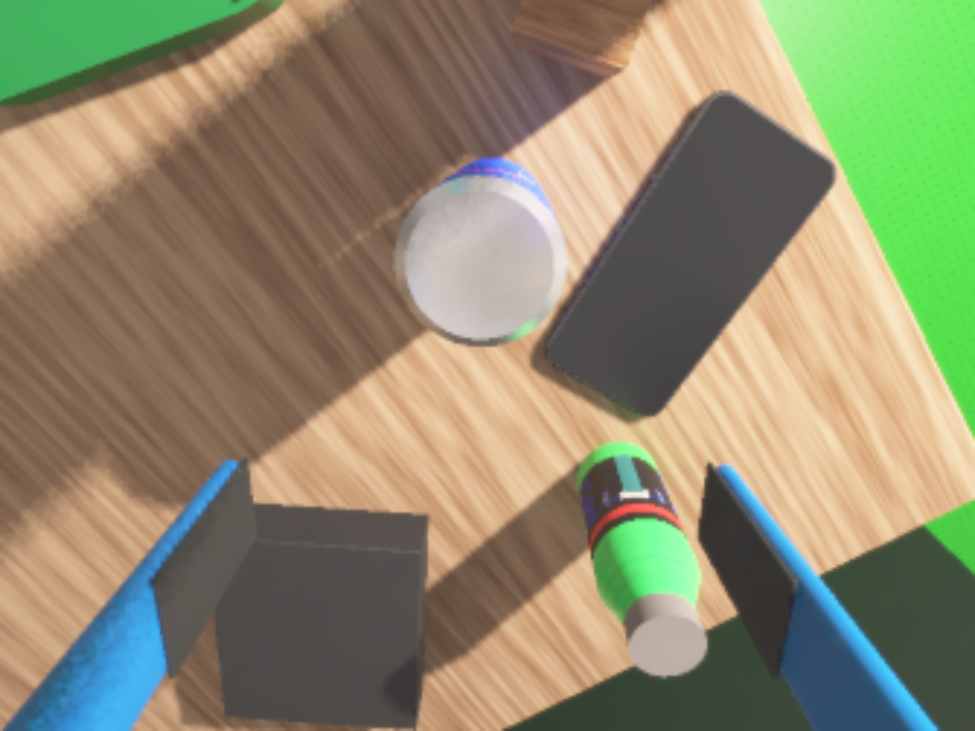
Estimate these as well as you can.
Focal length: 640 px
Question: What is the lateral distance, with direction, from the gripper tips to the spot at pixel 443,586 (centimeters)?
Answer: Left by 2.4 cm

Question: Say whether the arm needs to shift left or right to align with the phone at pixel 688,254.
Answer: Right

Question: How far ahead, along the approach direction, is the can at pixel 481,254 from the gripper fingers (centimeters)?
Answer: Approximately 5.5 cm

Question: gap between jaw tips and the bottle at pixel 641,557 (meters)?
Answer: Approximately 0.140 m

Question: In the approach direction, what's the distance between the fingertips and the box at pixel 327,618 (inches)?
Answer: Approximately 6.3 in

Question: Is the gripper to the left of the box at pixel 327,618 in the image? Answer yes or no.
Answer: No

